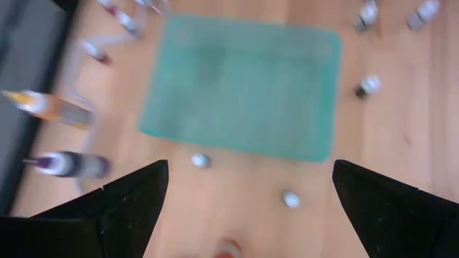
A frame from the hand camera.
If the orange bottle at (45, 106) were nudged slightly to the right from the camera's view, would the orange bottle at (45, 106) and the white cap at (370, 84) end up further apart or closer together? closer together
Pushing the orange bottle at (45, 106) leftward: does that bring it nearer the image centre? no
